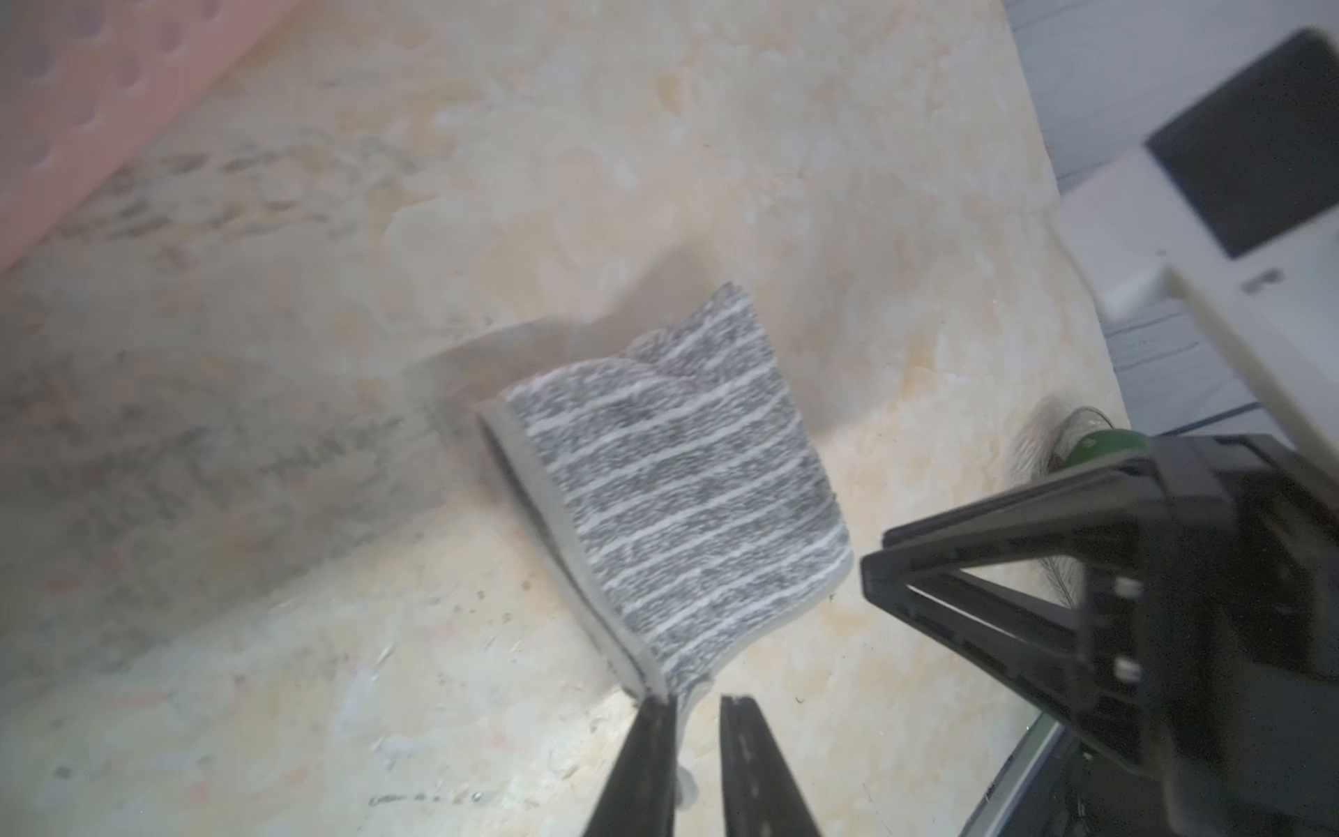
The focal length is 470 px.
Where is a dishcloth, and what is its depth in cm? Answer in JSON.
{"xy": [662, 466], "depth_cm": 16.6}
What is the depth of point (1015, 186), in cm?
36.6
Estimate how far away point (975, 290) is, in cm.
33.0
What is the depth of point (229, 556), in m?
0.138
